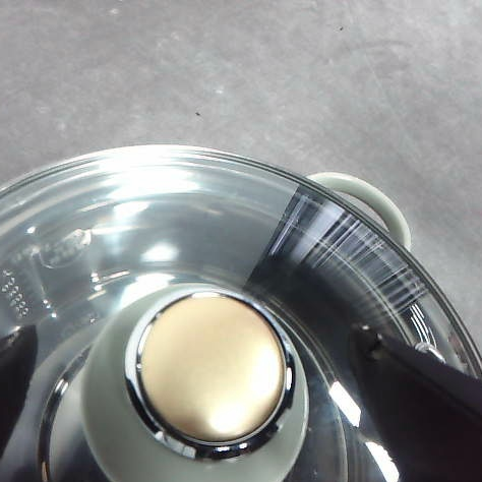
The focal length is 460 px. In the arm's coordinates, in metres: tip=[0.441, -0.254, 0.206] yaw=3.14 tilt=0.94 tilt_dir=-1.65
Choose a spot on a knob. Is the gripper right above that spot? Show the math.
Knob: at (213, 371)
Going straight down, the gripper lands at: (194, 337)
Error right in the image: about 0.005 m
Error up in the image: about -0.011 m
Image right, in the arm's axes = (cos(yaw), sin(yaw)) = (cos(3.14), sin(3.14)) = (-1.000, 0.002)
Image up, in the arm's axes = (-sin(yaw), cos(yaw)) = (-0.002, -1.000)
Move = error right * image right + error up * image up = 0.005 * (-1.000, 0.002) + (-0.011) * (-0.002, -1.000) = (-0.005, 0.011) m
Goal = tip + move = (0.441, -0.254) + (-0.005, 0.011) = (0.436, -0.243) m
Length of the move = sqrt((-0.005)^2 + 0.011^2) = 0.012 m
Lined up (within 0.02 m)? 0.012 < 0.02, so yes
